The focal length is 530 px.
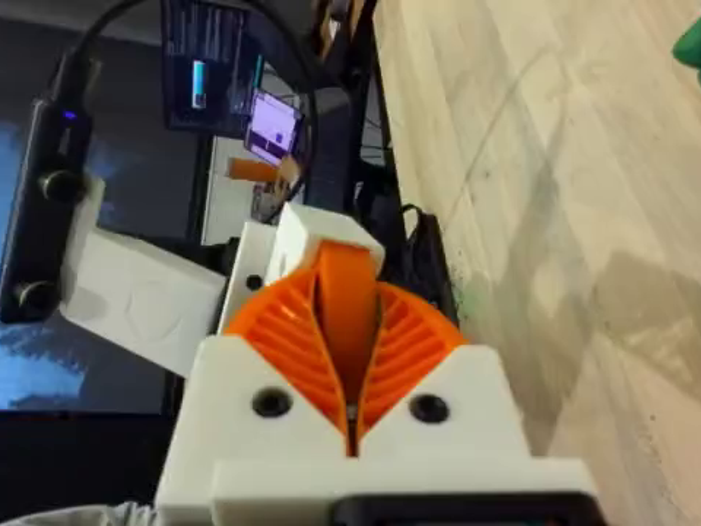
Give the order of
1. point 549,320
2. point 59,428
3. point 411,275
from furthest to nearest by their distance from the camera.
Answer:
point 59,428 > point 411,275 > point 549,320

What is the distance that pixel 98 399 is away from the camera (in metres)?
1.69

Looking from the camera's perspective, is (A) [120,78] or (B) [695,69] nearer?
(B) [695,69]

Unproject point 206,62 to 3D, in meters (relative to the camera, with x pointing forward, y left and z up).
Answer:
(1.234, 0.336, 0.469)

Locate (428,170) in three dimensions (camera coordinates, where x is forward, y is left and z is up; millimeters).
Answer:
(516, -75, 90)

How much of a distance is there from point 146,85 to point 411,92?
1.59 m

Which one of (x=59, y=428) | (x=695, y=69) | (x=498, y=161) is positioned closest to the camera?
(x=695, y=69)

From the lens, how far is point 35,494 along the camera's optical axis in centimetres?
120.4

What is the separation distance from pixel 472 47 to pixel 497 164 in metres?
0.13

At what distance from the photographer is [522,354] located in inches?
13.46

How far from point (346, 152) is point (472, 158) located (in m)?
0.37

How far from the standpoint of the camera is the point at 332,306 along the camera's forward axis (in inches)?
5.97

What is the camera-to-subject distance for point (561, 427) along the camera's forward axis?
0.988 ft

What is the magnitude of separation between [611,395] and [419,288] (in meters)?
0.21

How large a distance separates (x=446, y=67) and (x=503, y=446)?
1.509ft

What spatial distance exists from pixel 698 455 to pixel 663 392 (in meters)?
0.03

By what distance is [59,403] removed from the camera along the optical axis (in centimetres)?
165.6

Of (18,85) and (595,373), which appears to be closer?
(595,373)

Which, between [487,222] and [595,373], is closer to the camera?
[595,373]

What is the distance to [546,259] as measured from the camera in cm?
32.8

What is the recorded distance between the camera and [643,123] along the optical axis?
10.49 inches

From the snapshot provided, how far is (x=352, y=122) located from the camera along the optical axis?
761 mm

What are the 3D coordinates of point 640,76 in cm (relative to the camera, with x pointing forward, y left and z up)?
(27.0, -14.6, 9.4)
